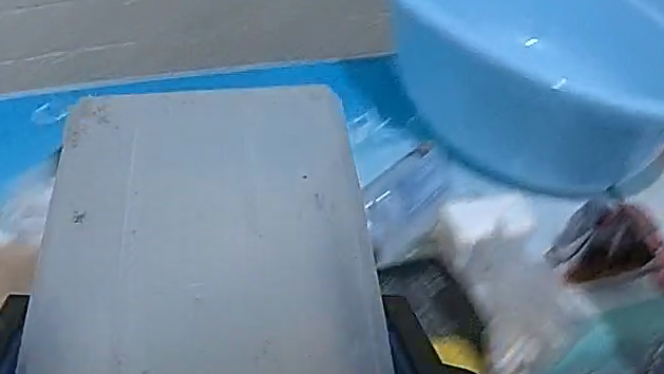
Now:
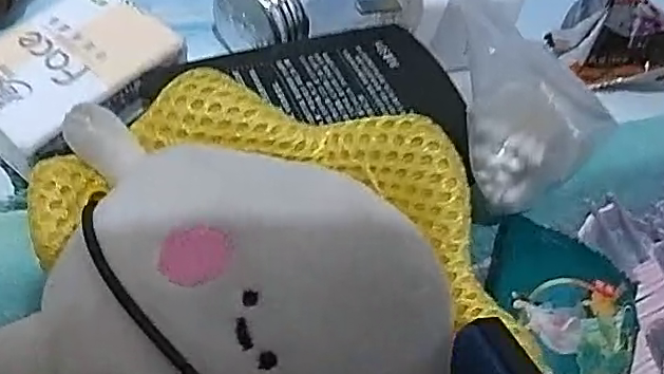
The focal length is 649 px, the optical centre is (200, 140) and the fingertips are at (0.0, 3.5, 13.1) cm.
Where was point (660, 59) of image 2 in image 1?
[636, 263]
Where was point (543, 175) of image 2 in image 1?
[537, 366]
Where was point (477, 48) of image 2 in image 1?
[495, 275]
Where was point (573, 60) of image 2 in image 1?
[567, 269]
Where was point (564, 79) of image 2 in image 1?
[557, 289]
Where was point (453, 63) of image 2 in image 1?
[476, 285]
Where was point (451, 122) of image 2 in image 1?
[474, 336]
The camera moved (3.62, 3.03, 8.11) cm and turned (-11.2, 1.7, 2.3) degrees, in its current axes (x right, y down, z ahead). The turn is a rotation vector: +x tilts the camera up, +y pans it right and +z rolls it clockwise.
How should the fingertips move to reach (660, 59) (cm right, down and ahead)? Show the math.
In image 1: (636, 263)
Lens distortion: too large to triangulate
Depth by eye ≈ 20.3 cm
Right of the camera ≈ 17.8 cm
Down from the camera ≈ -3.1 cm
Offset = (right, down, depth) - fingertips = (17.8, -3.1, 20.3) - (0.0, 3.5, 13.1) = (17.8, -6.6, 7.2) cm
Between the fingers? no
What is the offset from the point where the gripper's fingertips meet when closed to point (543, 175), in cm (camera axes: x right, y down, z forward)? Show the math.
In image 1: (537, 366)
Lens distortion: too large to triangulate
Depth by eye ≈ 15.3 cm
Right of the camera ≈ 9.0 cm
Down from the camera ≈ 0.9 cm
Offset = (right, down, depth) - fingertips = (9.0, 0.9, 15.3) - (0.0, 3.5, 13.1) = (9.0, -2.6, 2.2) cm
Between the fingers? no
